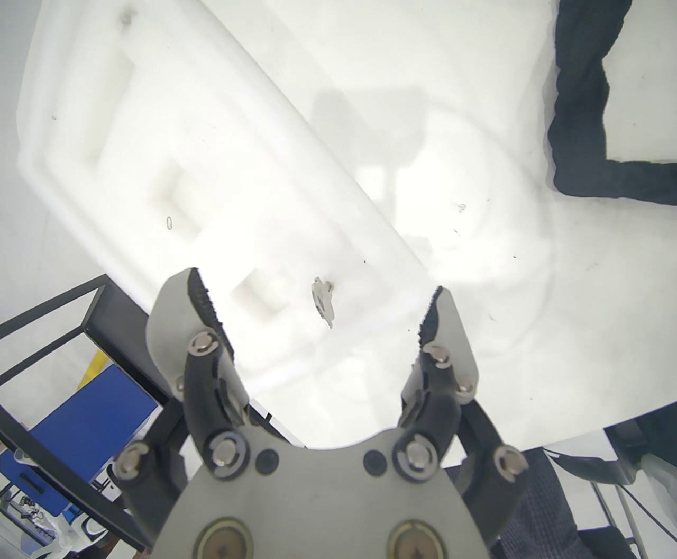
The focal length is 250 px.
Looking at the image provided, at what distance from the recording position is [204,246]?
0.194 meters

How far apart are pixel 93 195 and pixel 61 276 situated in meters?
1.902

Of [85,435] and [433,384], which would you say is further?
[85,435]

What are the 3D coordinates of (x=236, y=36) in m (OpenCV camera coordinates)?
(-0.056, -0.159, 0.153)

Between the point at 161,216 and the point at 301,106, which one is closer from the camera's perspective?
the point at 301,106

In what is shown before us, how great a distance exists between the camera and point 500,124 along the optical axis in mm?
137

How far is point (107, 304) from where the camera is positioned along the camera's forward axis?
2.266ft

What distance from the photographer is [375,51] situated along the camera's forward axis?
0.138 metres

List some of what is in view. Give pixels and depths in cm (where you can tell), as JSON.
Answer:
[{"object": "small metal key", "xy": [324, 303]}, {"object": "white foam tray", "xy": [159, 132], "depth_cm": 16.2}]

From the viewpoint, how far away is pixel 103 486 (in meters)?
2.233

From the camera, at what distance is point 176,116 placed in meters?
0.154

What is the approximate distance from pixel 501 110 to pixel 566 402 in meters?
0.237

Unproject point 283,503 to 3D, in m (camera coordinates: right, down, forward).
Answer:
(-0.008, 0.047, 0.052)

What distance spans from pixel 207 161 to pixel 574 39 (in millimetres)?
210

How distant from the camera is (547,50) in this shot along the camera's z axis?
116mm

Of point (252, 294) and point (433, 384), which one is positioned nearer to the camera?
point (433, 384)

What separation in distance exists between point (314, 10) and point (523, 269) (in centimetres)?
20.7

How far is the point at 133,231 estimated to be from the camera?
0.203m
